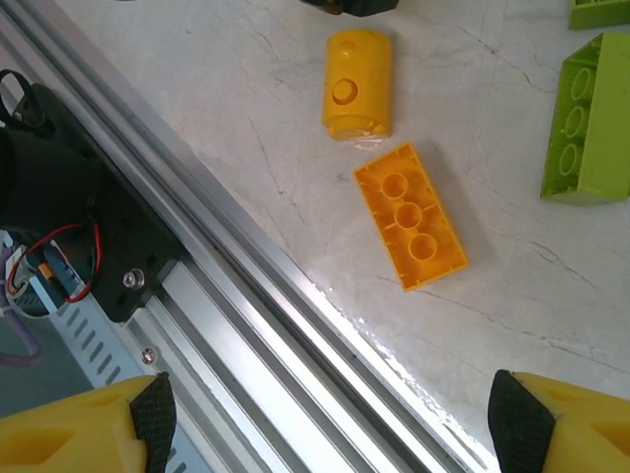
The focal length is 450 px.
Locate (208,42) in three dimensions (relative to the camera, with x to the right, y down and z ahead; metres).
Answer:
(-0.070, -0.127, 0.293)

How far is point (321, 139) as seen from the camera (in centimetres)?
25.4

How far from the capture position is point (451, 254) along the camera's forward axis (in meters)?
0.202

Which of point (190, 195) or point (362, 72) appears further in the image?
point (190, 195)

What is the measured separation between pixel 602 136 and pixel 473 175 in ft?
0.194

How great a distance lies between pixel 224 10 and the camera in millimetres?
289

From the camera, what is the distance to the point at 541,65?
0.685 feet

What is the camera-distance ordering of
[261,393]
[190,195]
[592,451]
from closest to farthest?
[592,451] < [261,393] < [190,195]

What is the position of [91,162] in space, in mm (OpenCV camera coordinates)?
(-151, -50, 307)

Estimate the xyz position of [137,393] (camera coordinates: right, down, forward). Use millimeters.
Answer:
(-31, 28, 80)

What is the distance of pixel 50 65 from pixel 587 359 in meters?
0.414

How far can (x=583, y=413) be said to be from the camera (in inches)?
2.78

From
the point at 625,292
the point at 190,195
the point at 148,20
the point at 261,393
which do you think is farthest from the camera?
the point at 148,20

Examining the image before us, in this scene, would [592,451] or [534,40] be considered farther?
[534,40]

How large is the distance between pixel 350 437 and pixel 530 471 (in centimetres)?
17.2

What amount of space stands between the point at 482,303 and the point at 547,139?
82 millimetres

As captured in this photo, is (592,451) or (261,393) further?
(261,393)

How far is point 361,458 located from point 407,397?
0.135ft

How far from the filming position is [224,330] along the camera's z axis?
27.1 cm

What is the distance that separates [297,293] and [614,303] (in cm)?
15.2

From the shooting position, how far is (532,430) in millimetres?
76

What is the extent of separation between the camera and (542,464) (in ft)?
0.238

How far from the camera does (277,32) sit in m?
0.271
